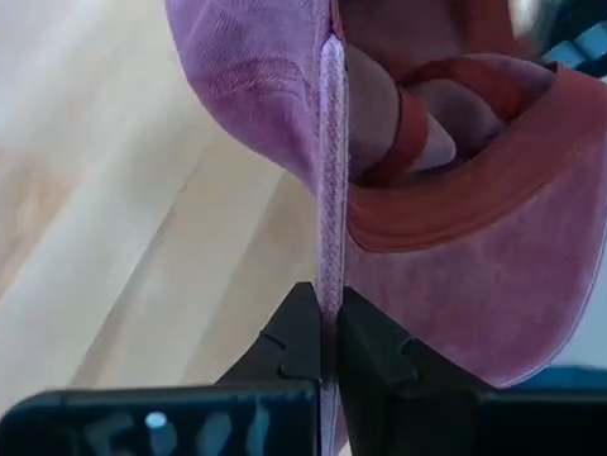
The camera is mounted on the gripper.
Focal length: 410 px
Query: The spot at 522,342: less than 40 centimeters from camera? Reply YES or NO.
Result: YES
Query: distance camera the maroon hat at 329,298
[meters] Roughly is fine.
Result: Roughly 0.09 meters from the viewpoint.
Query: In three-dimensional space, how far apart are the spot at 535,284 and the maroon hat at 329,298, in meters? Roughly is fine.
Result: roughly 0.12 meters
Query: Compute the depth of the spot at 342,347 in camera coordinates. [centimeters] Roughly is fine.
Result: Close to 9 centimeters.
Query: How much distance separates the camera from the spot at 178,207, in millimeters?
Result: The depth is 218 millimeters.
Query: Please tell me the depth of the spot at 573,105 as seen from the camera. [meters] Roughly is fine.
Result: Depth: 0.16 meters.
